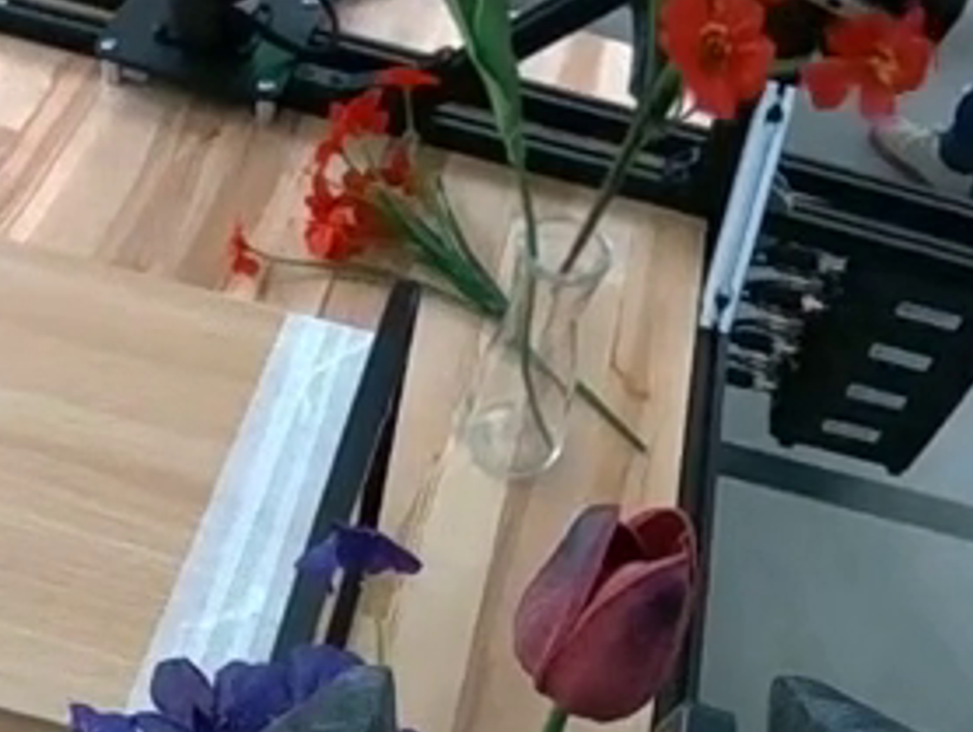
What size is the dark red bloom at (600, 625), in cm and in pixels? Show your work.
Actual size: about 4.6 cm
Opposite edges: (560, 706), (658, 509)
Size in pixels = sqrt((658 - 560)^2 + (706 - 509)^2) = 220 px
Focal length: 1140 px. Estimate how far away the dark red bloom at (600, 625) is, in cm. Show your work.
Distance from the camera = focal length * actual size / size in pixels = 1140 * 4.6 / 220 = 23.8 cm
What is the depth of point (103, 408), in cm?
42.4
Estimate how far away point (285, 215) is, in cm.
71.3
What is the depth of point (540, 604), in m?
0.239
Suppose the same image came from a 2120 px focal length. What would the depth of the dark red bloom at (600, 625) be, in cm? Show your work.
Distance from the camera = focal length * actual size / size in pixels = 2120 * 4.6 / 220 = 44.3 cm
